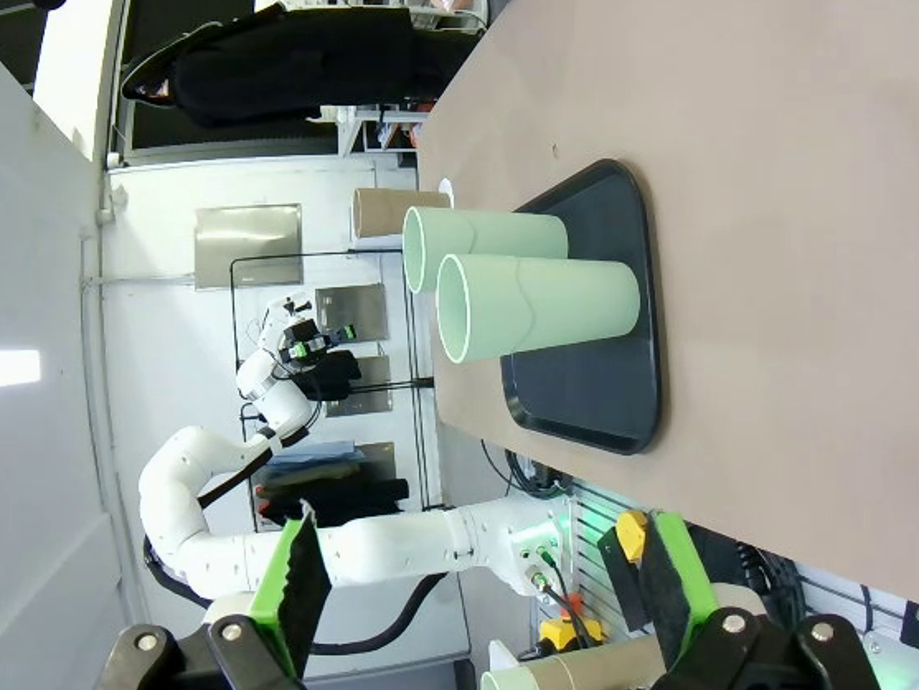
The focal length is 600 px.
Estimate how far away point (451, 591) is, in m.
4.410
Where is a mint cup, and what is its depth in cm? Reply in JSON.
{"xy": [502, 304], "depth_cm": 44.5}
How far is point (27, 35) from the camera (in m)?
3.099
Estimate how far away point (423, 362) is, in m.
4.391
